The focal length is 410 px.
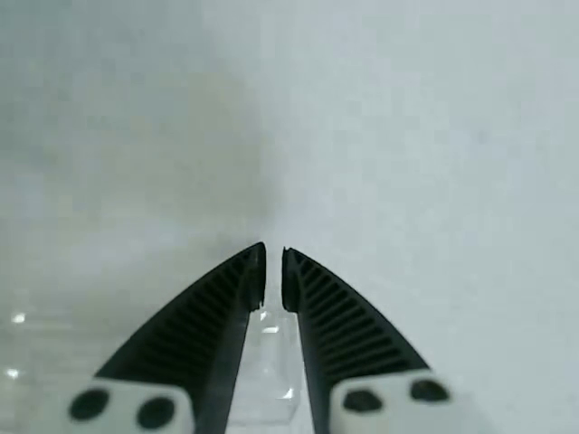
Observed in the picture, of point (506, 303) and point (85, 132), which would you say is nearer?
point (85, 132)

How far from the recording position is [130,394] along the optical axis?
0.08m

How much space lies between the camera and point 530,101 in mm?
156

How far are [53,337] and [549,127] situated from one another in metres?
0.20

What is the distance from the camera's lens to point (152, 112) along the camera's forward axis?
0.428 feet

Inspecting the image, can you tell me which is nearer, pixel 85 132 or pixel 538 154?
pixel 85 132

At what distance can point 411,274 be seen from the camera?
6.62 inches

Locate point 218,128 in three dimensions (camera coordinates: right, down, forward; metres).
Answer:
(-0.026, -0.030, 0.136)

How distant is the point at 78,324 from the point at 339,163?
0.11 m

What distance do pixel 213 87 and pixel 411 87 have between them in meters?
0.07

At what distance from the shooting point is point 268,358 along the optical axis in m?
0.16

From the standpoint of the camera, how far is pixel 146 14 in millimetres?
122

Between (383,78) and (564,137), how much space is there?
8.2 cm

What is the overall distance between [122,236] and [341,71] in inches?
3.67

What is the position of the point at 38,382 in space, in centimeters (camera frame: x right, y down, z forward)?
(-9.4, 6.0, 14.8)

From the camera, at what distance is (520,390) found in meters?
0.20

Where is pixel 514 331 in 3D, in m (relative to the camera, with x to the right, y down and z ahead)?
(0.100, 0.052, 0.189)

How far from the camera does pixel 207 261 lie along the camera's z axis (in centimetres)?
14.8

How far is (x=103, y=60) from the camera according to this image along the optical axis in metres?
0.12

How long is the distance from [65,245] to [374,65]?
0.396 ft
